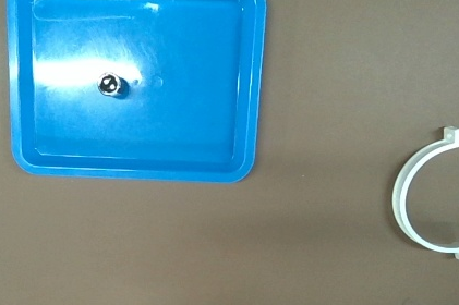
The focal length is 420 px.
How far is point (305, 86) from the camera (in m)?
0.581
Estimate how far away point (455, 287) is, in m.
0.641
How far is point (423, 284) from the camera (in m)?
0.641
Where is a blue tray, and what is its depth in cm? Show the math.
Position in the image: (137, 66)
Edge pixels: (10, 70), (260, 80)
Size in pixels = sqrt((260 - 10)^2 + (80 - 70)^2) = 250 px
Real size: about 33.1 cm
Depth = focal length * real size / size in pixels = 420 * 33.1 / 250 = 55.6 cm
